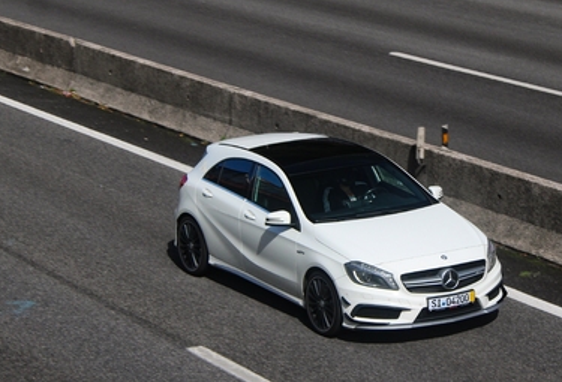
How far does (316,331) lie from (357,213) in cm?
114

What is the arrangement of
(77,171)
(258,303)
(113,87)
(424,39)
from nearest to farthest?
(258,303), (77,171), (113,87), (424,39)

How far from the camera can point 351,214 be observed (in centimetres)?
1129

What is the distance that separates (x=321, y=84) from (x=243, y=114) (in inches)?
132

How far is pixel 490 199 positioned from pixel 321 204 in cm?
260

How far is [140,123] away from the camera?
18339 mm

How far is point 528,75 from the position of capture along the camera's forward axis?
786 inches

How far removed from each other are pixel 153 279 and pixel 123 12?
13.8 meters

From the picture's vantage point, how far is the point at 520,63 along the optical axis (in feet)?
68.2

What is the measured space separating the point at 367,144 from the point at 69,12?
40.4 feet

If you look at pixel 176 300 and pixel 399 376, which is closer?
pixel 399 376

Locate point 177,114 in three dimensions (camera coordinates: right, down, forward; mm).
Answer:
(-1444, -1069, 17889)

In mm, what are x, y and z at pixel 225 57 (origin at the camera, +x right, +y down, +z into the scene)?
(-937, -2260, 21632)

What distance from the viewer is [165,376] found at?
9995mm

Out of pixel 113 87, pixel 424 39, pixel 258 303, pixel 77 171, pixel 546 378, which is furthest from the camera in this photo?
pixel 424 39

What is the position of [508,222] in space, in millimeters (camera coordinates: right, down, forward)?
(2359, 326, 13067)

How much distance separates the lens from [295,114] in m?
15.6

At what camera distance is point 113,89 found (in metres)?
19.0

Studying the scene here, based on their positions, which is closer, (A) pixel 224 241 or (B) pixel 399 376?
(B) pixel 399 376

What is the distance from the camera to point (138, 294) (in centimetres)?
1192

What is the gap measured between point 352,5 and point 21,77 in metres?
7.84

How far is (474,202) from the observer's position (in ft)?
44.0
